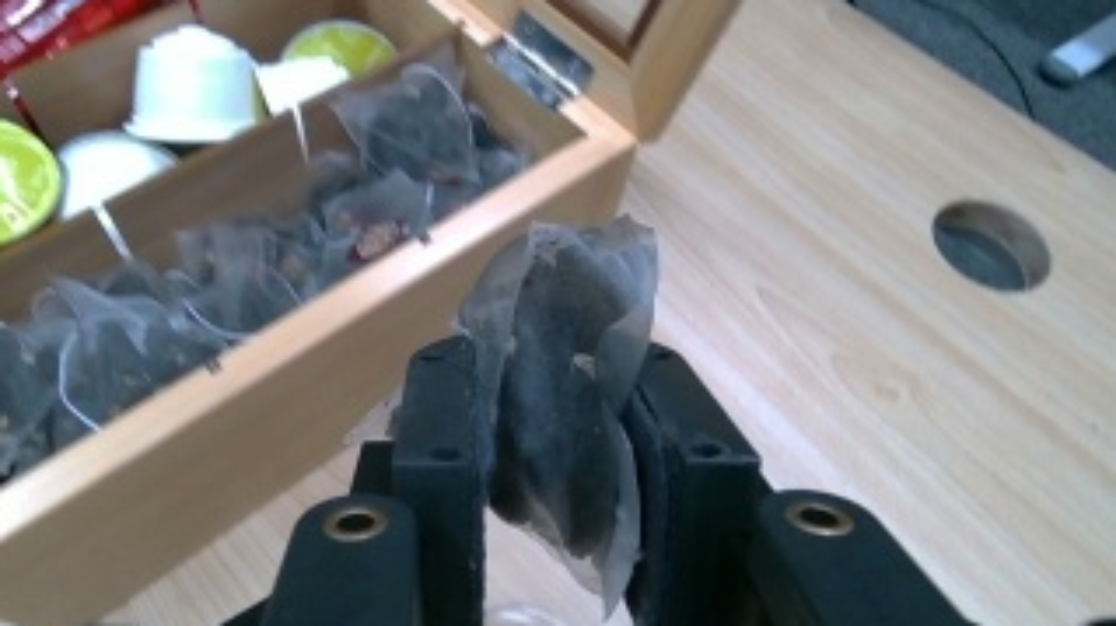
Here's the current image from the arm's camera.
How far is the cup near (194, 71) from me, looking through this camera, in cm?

25.6

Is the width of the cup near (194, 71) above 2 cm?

yes

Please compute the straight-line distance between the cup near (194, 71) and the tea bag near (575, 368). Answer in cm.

21.9

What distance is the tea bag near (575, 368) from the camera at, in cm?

9.0

